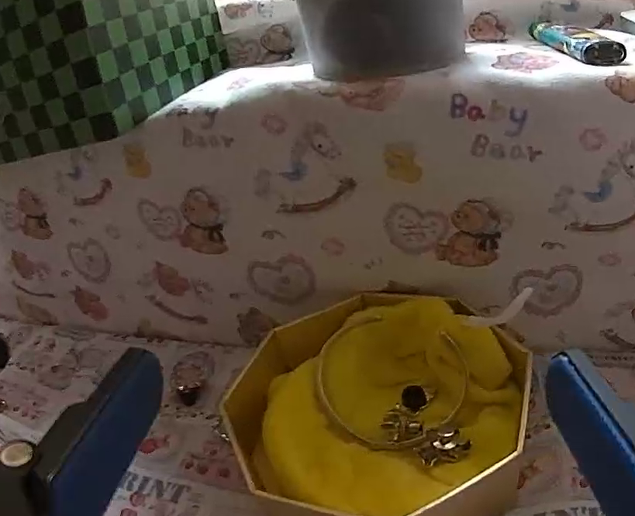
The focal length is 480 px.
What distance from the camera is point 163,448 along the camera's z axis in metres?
0.219

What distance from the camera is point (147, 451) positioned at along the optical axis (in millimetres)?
219

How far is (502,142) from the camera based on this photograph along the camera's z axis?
6.68 inches

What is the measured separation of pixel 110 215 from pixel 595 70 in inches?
9.97

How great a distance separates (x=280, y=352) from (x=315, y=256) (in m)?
0.049

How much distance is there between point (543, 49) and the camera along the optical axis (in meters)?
0.193

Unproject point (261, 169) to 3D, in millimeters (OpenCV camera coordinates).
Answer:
(-25, -40, 211)

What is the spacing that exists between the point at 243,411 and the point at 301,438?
29 millimetres

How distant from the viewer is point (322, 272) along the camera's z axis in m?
0.233

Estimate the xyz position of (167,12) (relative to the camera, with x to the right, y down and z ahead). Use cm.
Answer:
(-8.4, -13.0, 22.3)

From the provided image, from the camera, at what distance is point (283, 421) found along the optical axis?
0.187m

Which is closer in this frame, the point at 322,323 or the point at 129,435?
the point at 129,435

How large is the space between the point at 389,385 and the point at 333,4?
173 mm

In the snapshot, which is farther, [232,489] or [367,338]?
[367,338]

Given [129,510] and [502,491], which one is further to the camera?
[129,510]

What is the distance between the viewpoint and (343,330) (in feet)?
0.721

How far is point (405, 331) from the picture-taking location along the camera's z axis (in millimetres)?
217

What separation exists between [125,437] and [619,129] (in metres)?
0.191

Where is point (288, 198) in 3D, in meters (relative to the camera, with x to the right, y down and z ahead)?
(-0.013, -0.027, 0.217)

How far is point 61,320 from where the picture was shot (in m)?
0.323

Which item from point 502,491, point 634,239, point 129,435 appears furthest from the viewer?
point 634,239

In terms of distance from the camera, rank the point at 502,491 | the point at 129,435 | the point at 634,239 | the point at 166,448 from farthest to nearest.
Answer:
the point at 166,448
the point at 634,239
the point at 502,491
the point at 129,435

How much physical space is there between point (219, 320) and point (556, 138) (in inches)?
8.01
